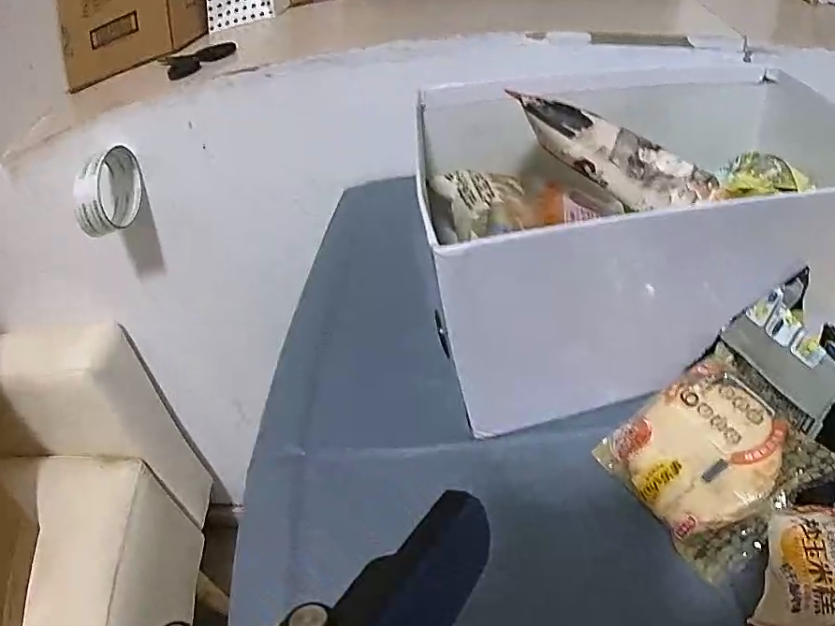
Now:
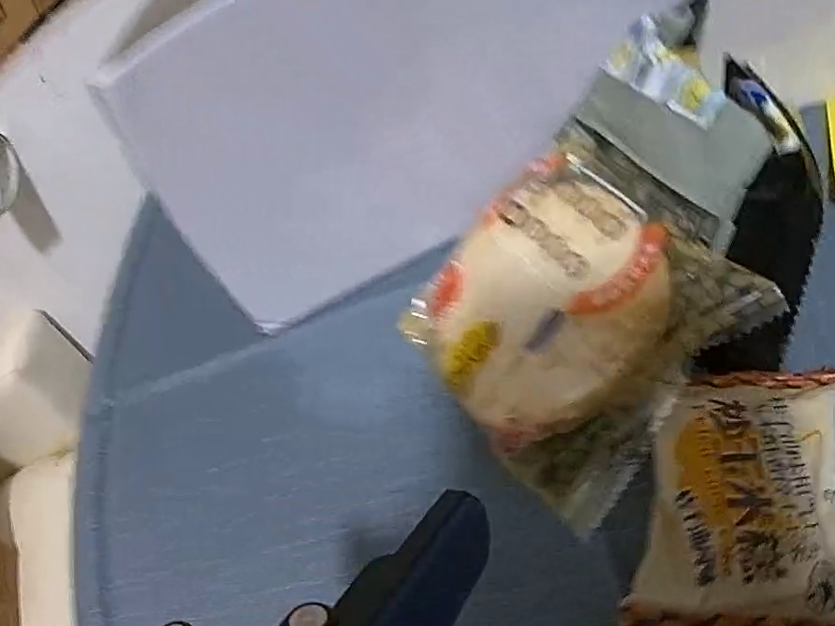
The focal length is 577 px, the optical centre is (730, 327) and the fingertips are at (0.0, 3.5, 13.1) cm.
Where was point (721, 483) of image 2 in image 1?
[805, 560]
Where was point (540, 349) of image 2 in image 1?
[709, 481]
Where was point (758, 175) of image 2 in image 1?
out of view
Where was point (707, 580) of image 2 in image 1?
[796, 610]
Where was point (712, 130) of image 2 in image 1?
[816, 370]
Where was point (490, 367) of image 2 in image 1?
[672, 487]
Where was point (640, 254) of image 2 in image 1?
[772, 435]
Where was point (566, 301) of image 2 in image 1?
[728, 456]
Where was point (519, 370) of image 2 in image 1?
[694, 491]
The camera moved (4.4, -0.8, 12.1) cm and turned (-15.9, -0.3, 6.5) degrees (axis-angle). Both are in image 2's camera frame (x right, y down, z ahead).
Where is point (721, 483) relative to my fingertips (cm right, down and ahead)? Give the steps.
Match in image 1: (805, 560)
Lens distortion: too large to triangulate
Depth ≈ 13.5 cm
Right of the camera = (x - centre x) · depth / focal length = (721 - 730) · 13.5 / 577 = -0.2 cm
Down from the camera = (y - centre y) · depth / focal length = (483 - 327) · 13.5 / 577 = 3.6 cm
Offset = (right, down, depth) - fingertips = (-0.2, 3.6, 13.5) - (0.0, 3.5, 13.1) = (-0.2, 0.1, 0.4) cm
If I closed now, would that point be between the fingertips? yes
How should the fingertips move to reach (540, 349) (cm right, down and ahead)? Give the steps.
Match in image 1: (709, 481)
Lens distortion: small
With the camera's turn undone = (709, 481) rotated by (15.9, 0.3, -6.5) degrees = (721, 319)
Parallax in x = 721 - 540 = 181 px
Pixels from centre = 721 - 730 = -9 px
Depth = (focal length · move right - pixels from centre · move ahead) / parallax = (577 · 4.4 - (-9) · 12.1) / 181 = (2538.8 - (-108.9)) / 181 = 2647.7 / 181 = 14.6 cm
Right of the camera ≈ -5.0 cm
Down from the camera ≈ 0.6 cm
Offset = (right, down, depth) - fingertips = (-5.0, 0.6, 14.6) - (0.0, 3.5, 13.1) = (-5.0, -2.9, 1.5) cm
If I closed now, would that point be between the fingertips? no
